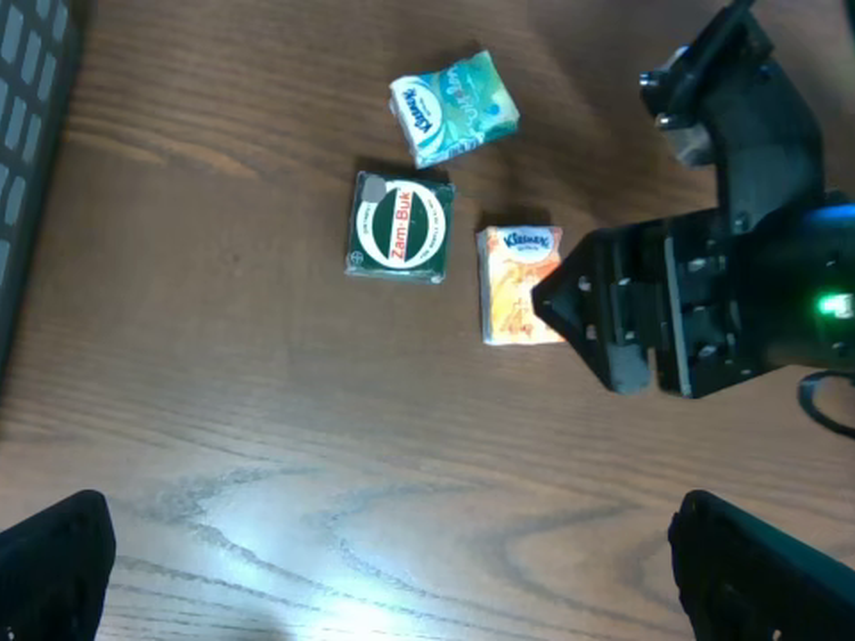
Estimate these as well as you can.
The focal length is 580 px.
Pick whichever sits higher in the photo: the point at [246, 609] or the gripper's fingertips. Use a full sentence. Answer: The gripper's fingertips are higher in the photo.
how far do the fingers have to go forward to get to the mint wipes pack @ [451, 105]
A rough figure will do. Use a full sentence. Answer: In the pointing direction, the distance still to close between the jaws and the mint wipes pack @ [451, 105] is 31 cm.
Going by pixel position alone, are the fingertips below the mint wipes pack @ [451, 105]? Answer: Yes.
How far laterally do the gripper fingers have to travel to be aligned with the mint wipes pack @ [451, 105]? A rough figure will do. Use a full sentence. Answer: The TCP must translate sideways to align with the mint wipes pack @ [451, 105], by 4 cm right.
